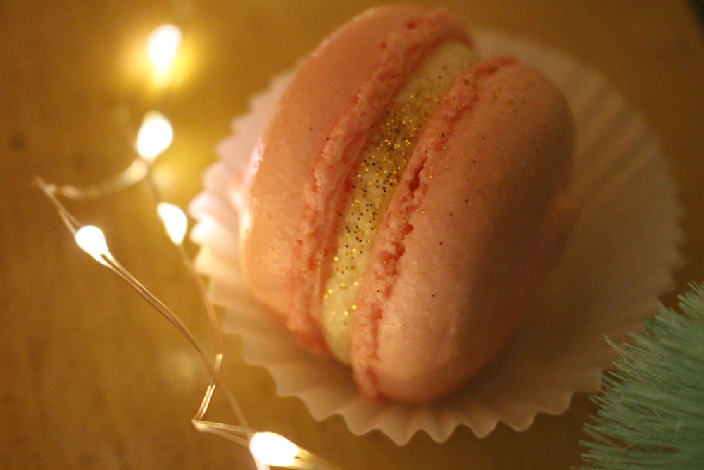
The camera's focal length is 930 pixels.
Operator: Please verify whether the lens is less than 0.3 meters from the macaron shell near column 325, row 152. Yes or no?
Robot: Yes.
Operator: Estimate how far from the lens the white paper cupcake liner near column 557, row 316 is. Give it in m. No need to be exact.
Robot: 0.13 meters.
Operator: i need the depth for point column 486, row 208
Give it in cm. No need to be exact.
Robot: 11 centimeters.
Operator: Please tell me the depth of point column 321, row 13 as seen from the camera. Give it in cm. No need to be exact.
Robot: 17 centimeters.
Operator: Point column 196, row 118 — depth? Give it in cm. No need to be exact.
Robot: 16 centimeters.
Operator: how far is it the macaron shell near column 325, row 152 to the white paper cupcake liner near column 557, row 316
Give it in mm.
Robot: 44 millimeters.
